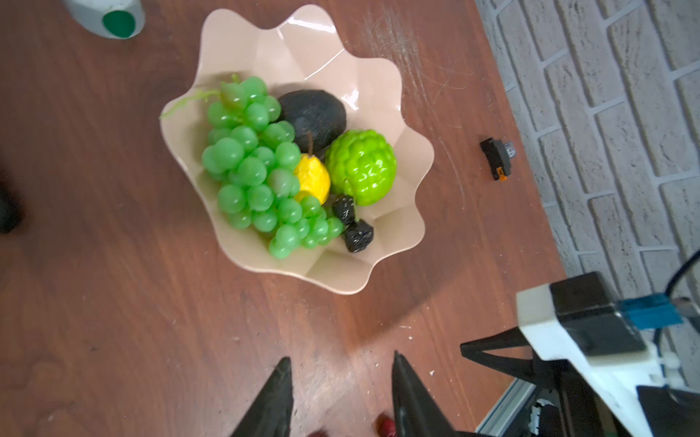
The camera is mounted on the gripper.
### Can you see the dark avocado?
Yes.

### Tell me whether the lemon near (314,181) sits left of the fingers.
Yes.

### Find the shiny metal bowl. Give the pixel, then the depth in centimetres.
I don't see the shiny metal bowl anywhere in the frame.

### Give a pixel on the grapes, and its distance along the optical axis in centimetres.
(250,166), 17 cm

